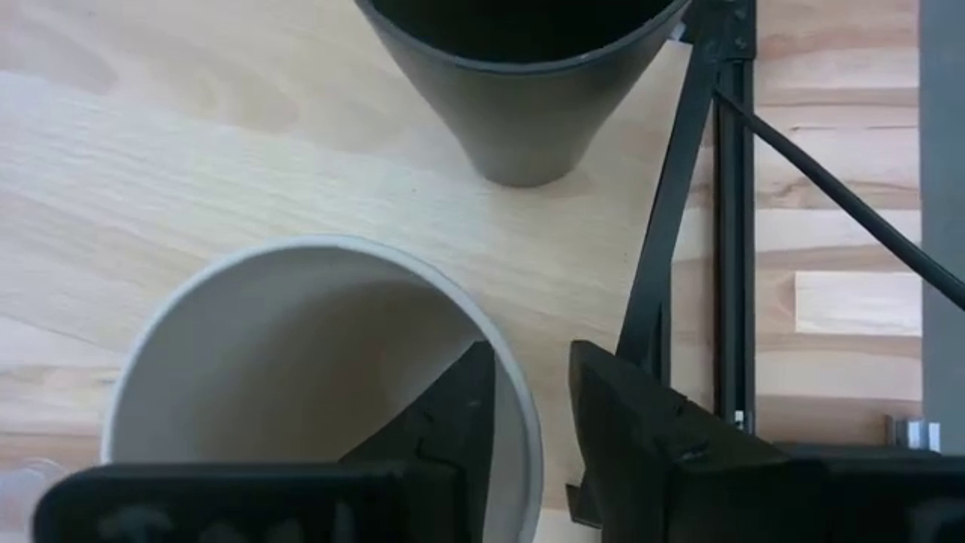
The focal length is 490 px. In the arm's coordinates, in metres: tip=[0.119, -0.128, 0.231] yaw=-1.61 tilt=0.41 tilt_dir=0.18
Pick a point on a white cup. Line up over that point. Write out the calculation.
White cup: pixel (306, 337)
Going straight down, the gripper lands at: (532, 326)
Gap right in the image ≈ -0.062 m
Gap up in the image ≈ 0.003 m
Image right, in the arm's axes = (cos(yaw), sin(yaw)) = (cos(-1.61), sin(-1.61)) = (-0.039, -0.999)
Image up, in the arm's axes = (-sin(yaw), cos(yaw)) = (0.999, -0.039)
Move = gap right × image right + gap up × image up = -0.062 × (-0.039, -0.999) + 0.003 × (0.999, -0.039) = (0.005, 0.062) m
New position = tip + move = (0.119, -0.128) + (0.005, 0.062) = (0.124, -0.066) m
Length of the move = √(0.005² + 0.062²) = 0.062 m
Already lined up (within 0.02 m)? 0.062 ≥ 0.02, so no
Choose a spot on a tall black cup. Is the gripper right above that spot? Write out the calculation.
Tall black cup: pixel (523, 68)
Going straight down, the gripper lands at: (532, 326)
Gap right in the image ≈ 0.000 m
Gap up in the image ≈ 0.056 m
Image right, in the arm's axes = (cos(yaw), sin(yaw)) = (cos(-1.61), sin(-1.61)) = (-0.039, -0.999)
Image up, in the arm's axes = (-sin(yaw), cos(yaw)) = (0.999, -0.039)
Move = gap right × image right + gap up × image up = 0.000 × (-0.039, -0.999) + 0.056 × (0.999, -0.039) = (0.056, -0.002) m
New position = tip + move = (0.119, -0.128) + (0.056, -0.002) = (0.175, -0.130) m
Length of the move = √(0.056² + (-0.002)²) = 0.056 m
Lined up (within 0.02 m)? 0.056 ≥ 0.02, so no
